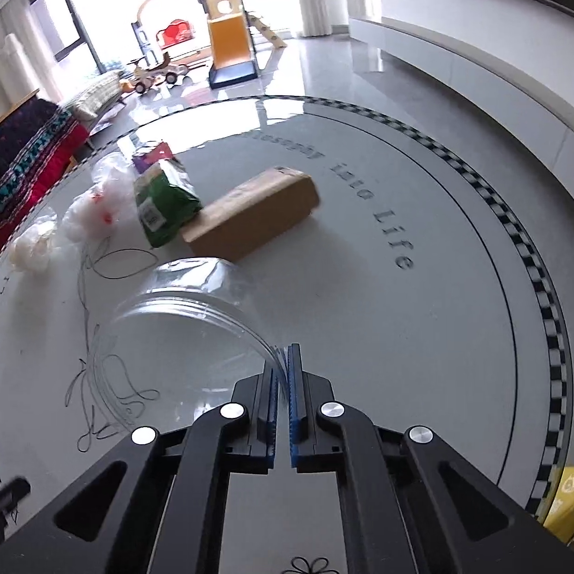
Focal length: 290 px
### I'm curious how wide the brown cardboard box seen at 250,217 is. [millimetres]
50 millimetres

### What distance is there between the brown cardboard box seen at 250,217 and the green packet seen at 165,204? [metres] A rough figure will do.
0.07 metres

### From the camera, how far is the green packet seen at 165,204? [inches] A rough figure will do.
8 inches

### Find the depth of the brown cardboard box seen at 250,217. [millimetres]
197 millimetres

